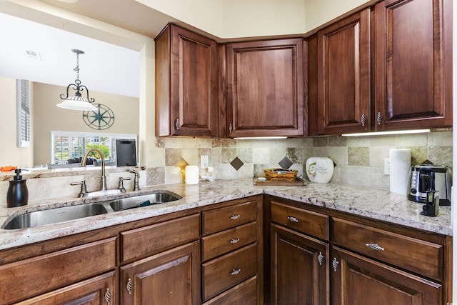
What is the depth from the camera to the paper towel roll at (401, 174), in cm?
139.1
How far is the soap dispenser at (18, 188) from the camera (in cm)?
116.0
